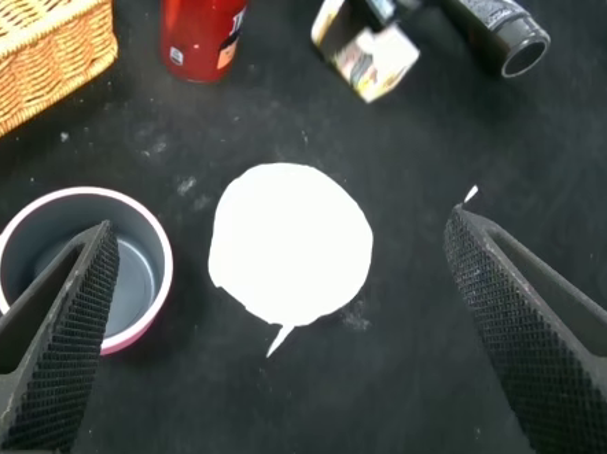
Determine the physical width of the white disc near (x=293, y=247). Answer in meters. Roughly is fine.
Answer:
0.10 meters
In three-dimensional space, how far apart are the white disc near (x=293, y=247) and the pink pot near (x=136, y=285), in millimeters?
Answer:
101 millimeters
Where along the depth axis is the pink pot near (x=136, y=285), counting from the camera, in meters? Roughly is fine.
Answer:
0.28 meters
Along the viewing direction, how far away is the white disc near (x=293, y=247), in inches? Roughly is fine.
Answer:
11 inches
